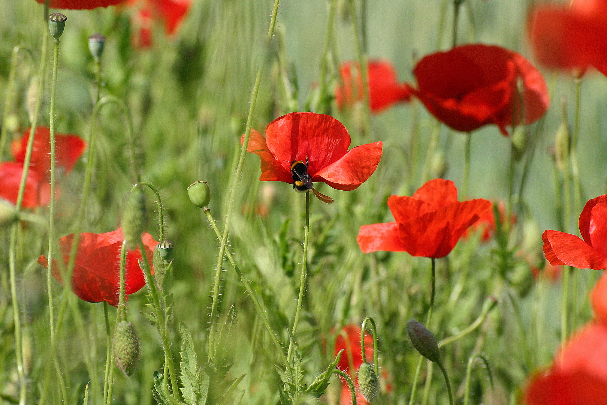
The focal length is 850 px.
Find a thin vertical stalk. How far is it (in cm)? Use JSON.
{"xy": [301, 277], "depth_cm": 37.4}
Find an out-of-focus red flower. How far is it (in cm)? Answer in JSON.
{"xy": [480, 87], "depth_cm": 53.2}
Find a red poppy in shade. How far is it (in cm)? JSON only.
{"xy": [424, 222], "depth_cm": 38.6}
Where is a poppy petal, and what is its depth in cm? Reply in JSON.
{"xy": [440, 228], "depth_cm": 38.9}
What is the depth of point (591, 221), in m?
0.351
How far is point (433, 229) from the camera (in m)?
0.387
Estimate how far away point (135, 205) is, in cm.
34.9
